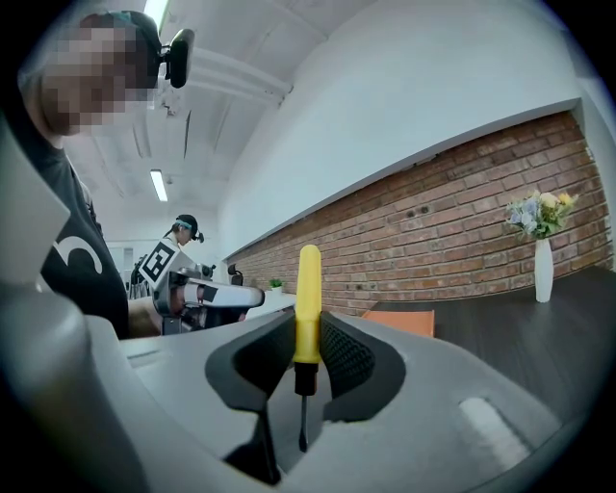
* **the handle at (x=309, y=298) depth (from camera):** 4 inches
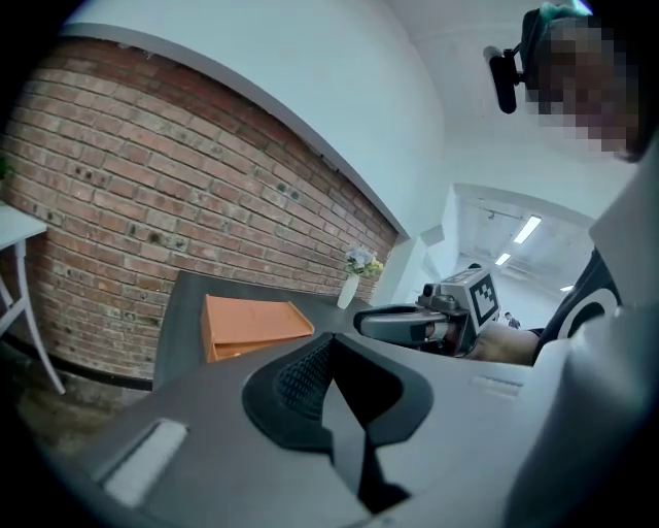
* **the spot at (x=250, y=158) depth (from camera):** 19 inches
